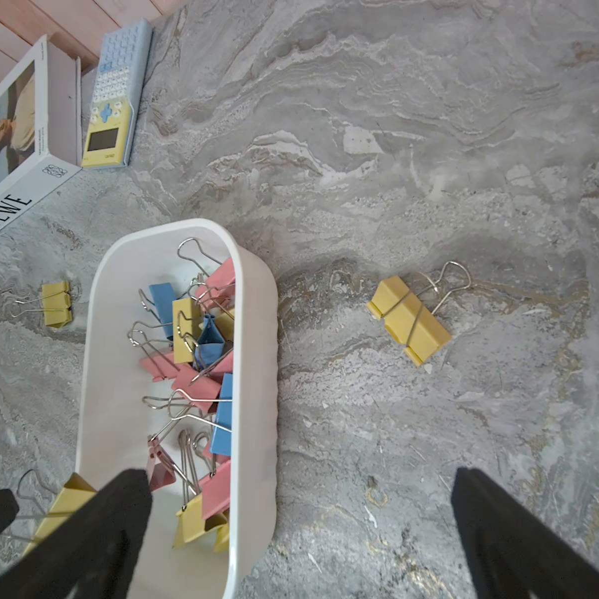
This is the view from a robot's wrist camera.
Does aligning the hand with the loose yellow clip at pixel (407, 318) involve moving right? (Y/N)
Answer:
Y.
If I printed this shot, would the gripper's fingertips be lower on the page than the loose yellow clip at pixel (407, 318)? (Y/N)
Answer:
Y.
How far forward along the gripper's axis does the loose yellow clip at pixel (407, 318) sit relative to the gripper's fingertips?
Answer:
117 millimetres.
